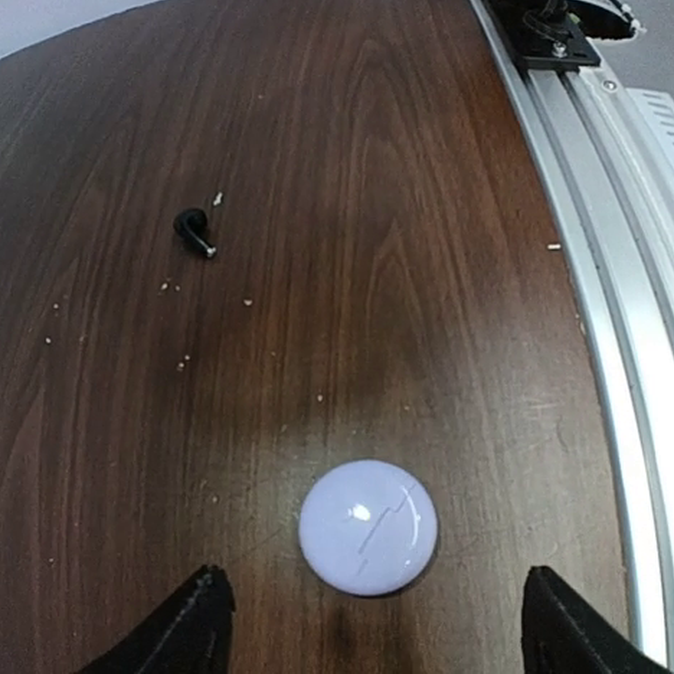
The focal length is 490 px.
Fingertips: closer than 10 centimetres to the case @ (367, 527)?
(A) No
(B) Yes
B
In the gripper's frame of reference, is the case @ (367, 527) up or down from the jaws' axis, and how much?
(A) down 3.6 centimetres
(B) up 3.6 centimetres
A
